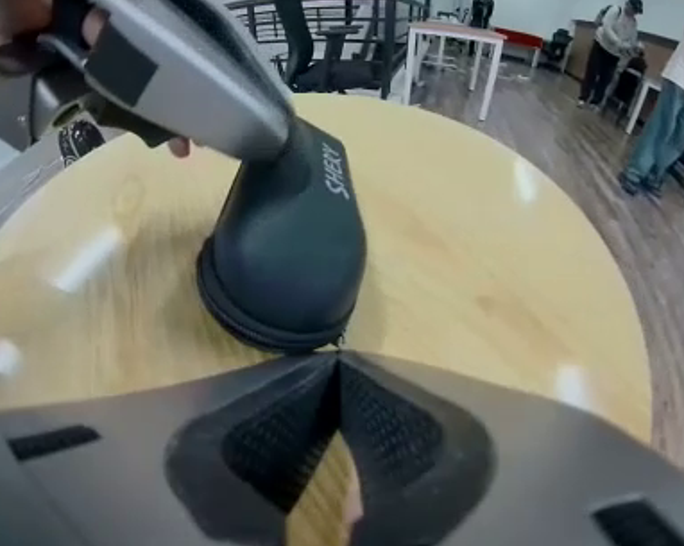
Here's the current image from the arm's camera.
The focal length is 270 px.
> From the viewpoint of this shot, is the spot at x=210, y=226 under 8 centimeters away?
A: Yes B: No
B
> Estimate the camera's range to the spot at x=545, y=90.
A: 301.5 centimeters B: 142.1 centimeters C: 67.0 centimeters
A
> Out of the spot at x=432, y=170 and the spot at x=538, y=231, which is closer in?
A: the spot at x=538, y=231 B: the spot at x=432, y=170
A
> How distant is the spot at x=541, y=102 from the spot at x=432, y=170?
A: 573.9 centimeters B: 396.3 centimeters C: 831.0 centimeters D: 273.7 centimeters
B
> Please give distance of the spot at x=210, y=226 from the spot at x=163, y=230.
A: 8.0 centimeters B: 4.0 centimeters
B
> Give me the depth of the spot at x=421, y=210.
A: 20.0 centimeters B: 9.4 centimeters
A
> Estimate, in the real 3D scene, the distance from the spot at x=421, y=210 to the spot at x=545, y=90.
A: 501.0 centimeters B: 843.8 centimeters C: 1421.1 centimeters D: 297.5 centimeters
A
